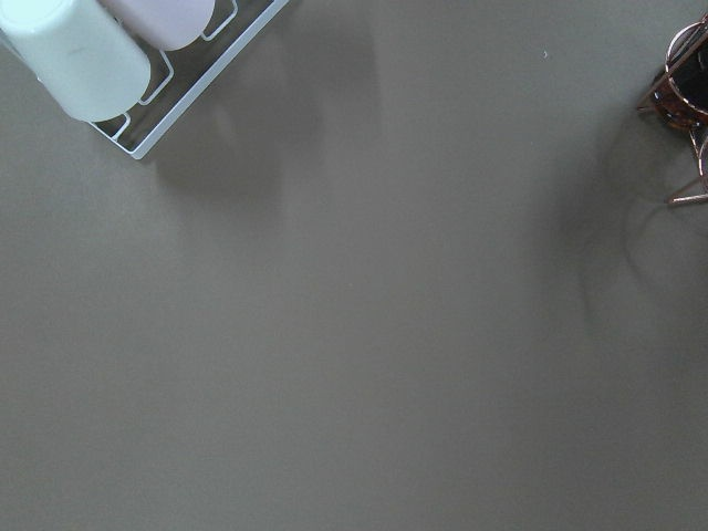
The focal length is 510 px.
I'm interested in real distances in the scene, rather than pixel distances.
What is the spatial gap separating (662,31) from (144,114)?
47.8cm

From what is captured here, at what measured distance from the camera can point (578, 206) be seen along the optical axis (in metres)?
0.434

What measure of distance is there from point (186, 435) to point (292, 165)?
24.2 cm

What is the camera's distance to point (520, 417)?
40.0 cm

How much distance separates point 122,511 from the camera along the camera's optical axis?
0.399 meters

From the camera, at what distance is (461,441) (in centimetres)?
39.8

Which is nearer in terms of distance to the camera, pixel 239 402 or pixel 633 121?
pixel 239 402

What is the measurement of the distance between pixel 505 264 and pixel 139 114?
0.352 metres

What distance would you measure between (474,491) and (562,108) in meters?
0.330

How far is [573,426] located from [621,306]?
0.339 ft

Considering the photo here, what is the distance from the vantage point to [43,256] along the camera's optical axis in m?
0.448

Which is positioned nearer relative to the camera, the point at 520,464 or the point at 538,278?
the point at 520,464

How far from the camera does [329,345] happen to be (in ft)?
1.375

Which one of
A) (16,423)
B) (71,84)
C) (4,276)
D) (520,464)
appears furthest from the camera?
(4,276)

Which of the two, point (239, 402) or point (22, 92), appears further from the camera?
point (22, 92)

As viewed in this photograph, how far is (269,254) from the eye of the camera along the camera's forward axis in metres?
0.438

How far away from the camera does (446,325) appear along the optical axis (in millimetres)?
418

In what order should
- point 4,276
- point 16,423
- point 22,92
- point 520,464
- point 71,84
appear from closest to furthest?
point 71,84, point 520,464, point 16,423, point 4,276, point 22,92

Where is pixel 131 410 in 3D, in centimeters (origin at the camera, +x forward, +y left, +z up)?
(41.5, 18.0, -11.5)

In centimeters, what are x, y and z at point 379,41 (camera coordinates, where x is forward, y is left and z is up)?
(47.7, -2.4, 21.0)

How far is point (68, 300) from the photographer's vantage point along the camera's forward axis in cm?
43.8

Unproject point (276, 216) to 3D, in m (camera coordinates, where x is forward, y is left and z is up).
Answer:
(0.445, 0.068, 0.045)

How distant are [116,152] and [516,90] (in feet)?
1.193
